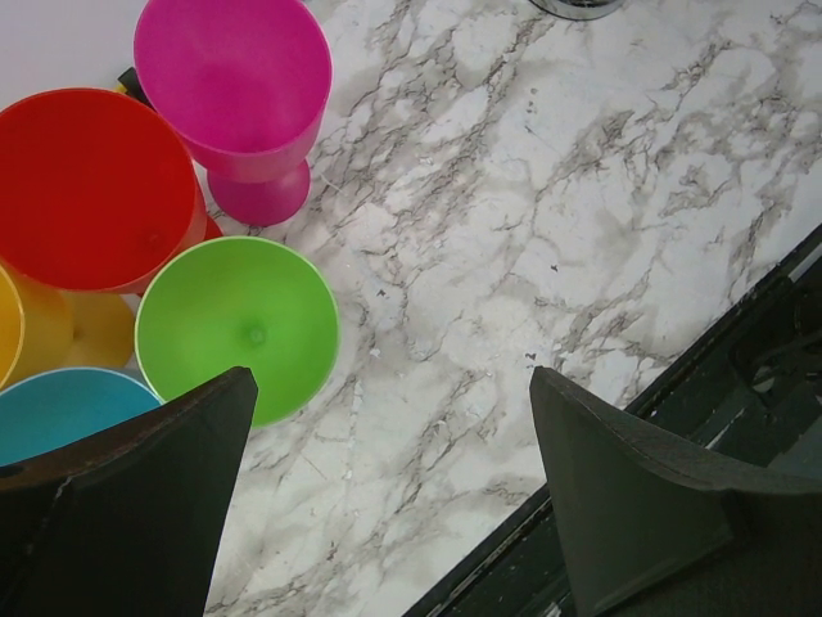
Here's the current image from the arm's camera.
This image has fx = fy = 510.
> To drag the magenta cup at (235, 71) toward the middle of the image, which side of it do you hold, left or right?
Right
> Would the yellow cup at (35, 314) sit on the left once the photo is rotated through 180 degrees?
No
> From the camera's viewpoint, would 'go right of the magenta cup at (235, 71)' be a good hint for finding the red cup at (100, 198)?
No
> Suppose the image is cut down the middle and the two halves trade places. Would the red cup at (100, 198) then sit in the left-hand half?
No
